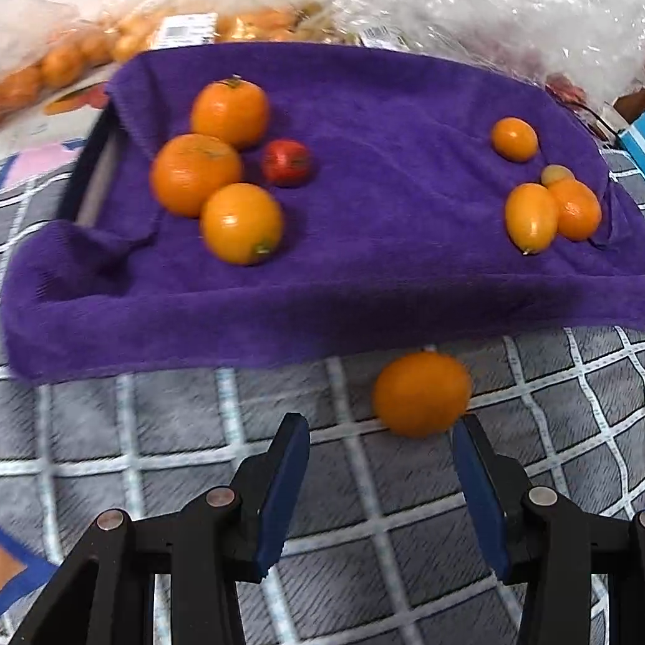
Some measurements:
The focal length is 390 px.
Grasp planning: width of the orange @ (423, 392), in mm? 38 millimeters
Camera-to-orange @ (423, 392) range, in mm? 130 millimeters
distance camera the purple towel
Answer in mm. 179 millimeters
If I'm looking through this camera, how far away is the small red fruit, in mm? 167 millimeters
